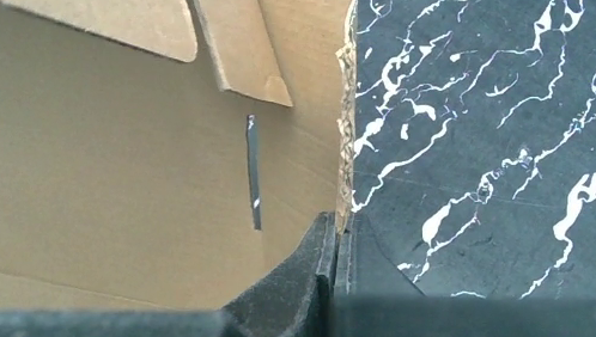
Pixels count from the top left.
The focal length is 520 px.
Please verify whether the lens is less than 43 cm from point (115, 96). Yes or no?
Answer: yes
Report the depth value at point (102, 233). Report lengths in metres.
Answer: 0.28
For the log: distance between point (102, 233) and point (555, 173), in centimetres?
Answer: 25
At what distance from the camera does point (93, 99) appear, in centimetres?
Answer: 23
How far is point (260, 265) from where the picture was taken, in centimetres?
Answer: 26
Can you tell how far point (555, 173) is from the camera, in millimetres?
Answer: 289
